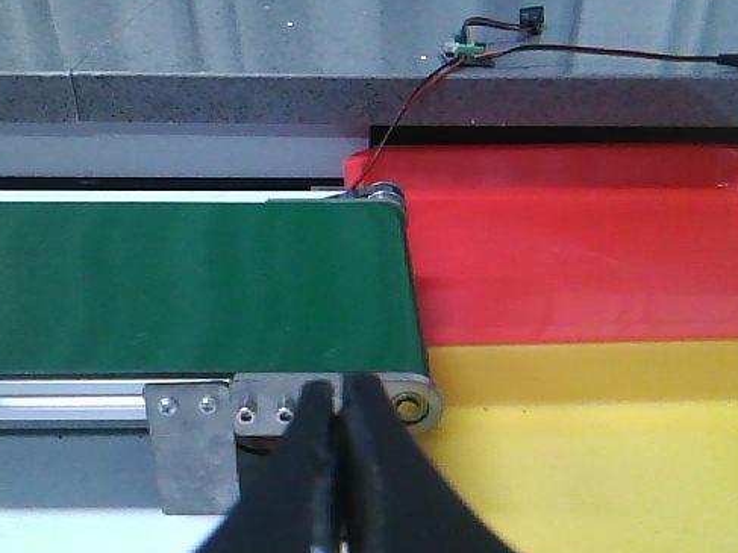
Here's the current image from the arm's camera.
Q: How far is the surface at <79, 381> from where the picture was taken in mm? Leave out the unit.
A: 286
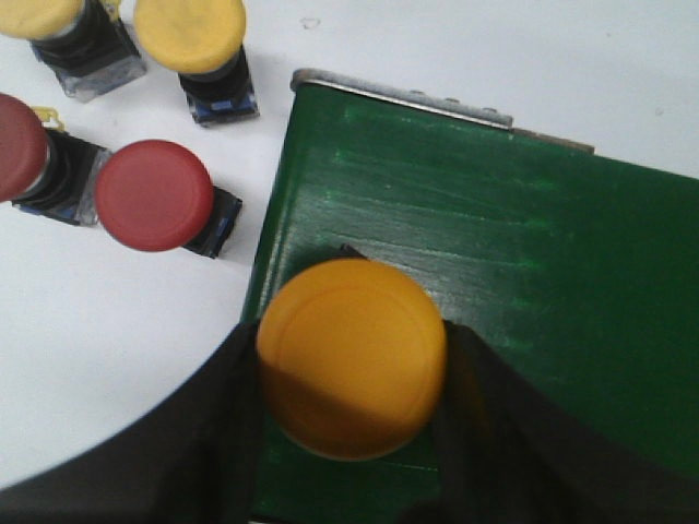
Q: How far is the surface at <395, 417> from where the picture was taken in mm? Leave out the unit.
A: 110
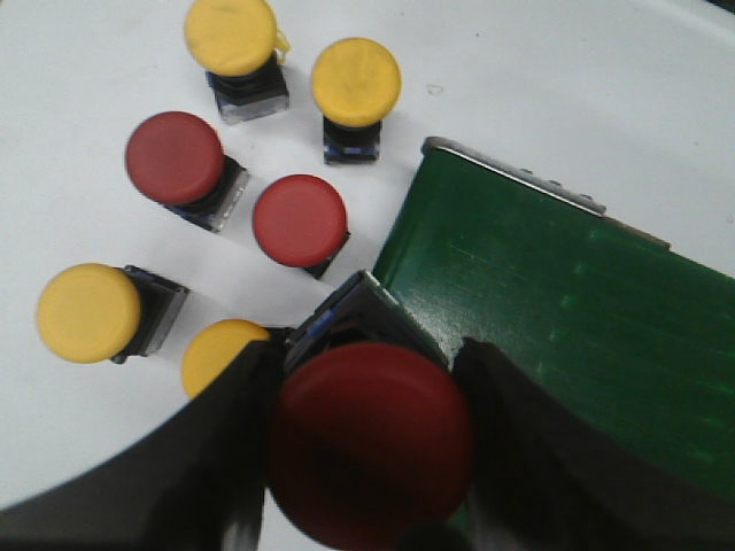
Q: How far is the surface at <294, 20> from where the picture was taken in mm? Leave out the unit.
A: 315
